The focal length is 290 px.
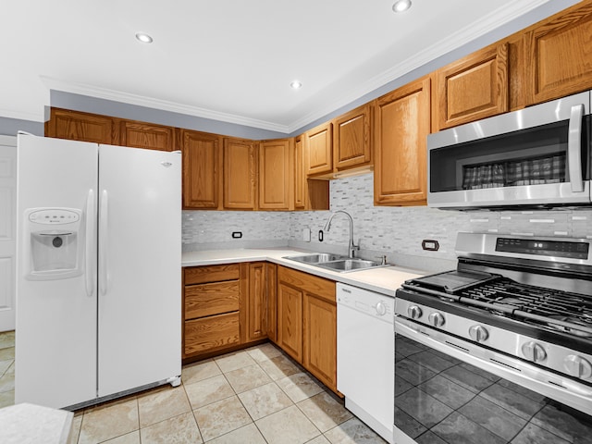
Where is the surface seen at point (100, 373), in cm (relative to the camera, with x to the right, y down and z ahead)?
(-131, 101, 197)

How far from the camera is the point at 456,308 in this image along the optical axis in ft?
4.08

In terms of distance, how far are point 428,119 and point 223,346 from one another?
2434 mm

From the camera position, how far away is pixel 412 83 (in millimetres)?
1830

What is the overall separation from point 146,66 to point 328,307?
2272mm

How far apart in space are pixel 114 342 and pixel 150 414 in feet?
1.74

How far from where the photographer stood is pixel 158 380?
2.15m

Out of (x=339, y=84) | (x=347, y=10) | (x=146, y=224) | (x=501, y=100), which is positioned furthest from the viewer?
(x=339, y=84)

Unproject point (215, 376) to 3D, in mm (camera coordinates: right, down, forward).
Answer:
(-639, 1237, 2342)

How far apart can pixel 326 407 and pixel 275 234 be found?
2.08 m

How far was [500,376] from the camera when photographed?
1.10m

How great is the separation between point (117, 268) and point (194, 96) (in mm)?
1731

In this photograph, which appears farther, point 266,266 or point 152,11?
point 266,266

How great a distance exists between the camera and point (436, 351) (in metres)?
1.32

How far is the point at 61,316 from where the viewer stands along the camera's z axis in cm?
186

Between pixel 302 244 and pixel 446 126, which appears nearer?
pixel 446 126

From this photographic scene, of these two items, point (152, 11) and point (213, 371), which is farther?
point (213, 371)

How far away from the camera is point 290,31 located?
6.15 feet

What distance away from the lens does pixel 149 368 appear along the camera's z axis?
2.12 meters

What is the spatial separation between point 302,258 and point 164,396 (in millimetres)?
1556

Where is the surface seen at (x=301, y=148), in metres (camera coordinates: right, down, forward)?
(0.05, -0.75, 2.97)

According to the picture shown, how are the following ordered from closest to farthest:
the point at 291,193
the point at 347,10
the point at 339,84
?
the point at 347,10 → the point at 339,84 → the point at 291,193

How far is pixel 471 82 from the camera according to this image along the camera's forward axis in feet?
5.02
